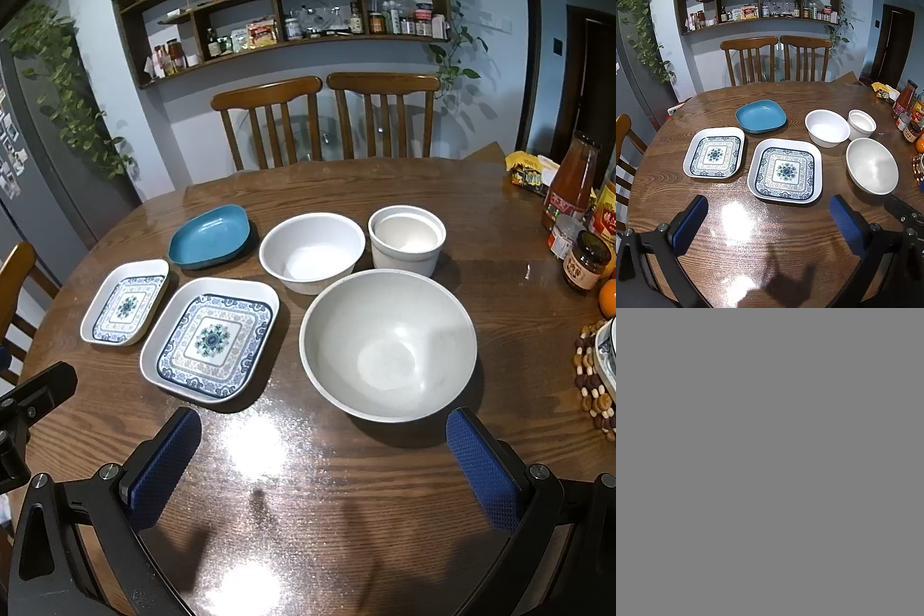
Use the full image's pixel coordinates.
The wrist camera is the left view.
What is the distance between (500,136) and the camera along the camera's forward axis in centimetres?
104.4

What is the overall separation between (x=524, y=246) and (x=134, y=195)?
163.9cm

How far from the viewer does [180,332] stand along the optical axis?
0.323m

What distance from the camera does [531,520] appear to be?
0.039 meters

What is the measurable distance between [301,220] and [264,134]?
986 millimetres

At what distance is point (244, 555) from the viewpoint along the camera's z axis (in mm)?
170

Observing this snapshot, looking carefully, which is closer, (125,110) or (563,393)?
(563,393)

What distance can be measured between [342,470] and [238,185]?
1.750 feet

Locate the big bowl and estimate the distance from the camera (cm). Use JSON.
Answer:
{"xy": [389, 343], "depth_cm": 26.5}

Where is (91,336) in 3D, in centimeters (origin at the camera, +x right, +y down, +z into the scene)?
(-32.1, 3.7, 34.6)

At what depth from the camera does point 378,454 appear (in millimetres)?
212

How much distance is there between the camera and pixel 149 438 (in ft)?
0.808

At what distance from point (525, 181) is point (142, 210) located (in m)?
0.821

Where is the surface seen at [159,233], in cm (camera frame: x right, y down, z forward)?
(-28.1, -14.2, 48.8)

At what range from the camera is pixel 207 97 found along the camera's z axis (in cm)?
103.3

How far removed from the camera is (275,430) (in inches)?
9.40

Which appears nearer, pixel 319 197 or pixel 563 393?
pixel 563 393

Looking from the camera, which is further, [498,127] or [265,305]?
[498,127]
